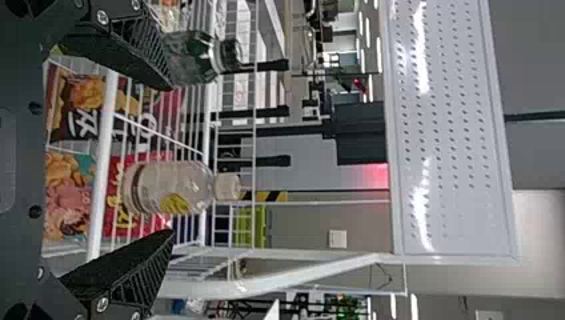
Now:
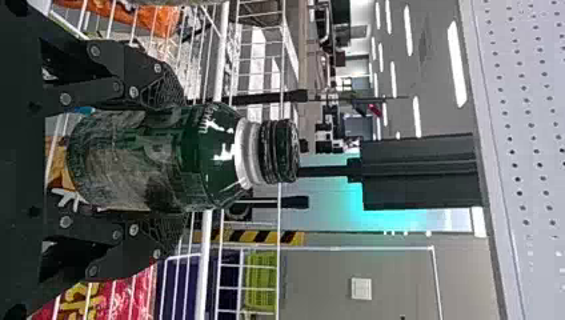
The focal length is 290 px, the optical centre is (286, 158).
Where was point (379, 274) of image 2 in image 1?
[353, 225]
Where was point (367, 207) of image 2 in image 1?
[340, 161]
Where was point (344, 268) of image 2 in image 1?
[322, 221]
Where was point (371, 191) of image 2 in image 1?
[344, 147]
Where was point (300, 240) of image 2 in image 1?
[284, 199]
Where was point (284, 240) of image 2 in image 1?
[269, 199]
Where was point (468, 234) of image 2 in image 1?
hidden
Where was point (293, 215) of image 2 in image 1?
[278, 175]
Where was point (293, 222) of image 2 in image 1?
[278, 181]
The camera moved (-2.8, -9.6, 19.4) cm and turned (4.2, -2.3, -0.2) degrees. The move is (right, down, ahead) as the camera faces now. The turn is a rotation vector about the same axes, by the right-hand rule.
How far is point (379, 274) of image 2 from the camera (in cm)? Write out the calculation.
Same point in image 1: (353, 225)
Lens distortion: small
Corrected for the turn = (353, 225) rotated by (-4.2, 2.3, 0.2) degrees = (367, 249)
Disparity in y = 249 - 274 = -25 px
Pixels from centre = 249 - 158 = 91 px
Depth = (focal length * move down - pixels from centre * move ahead) / disparity = (290 * (-9.6) - 91 * 19.4) / (-25) = (-2784 - 1765.4) / (-25) = -4549.4 / (-25) = 182.0 cm
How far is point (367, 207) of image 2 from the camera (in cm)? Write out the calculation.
Same point in image 1: (340, 161)
Lens distortion: small
Corrected for the turn = (340, 161) rotated by (-4.2, 2.3, 0.2) degrees = (352, 183)
Disparity in y = 183 - 207 = -24 px
Pixels from centre = 183 - 158 = 25 px
Depth = (focal length * move down - pixels from centre * move ahead) / disparity = (290 * (-9.6) - 25 * 19.4) / (-24) = (-2784 - 485) / (-24) = -3269 / (-24) = 136.2 cm
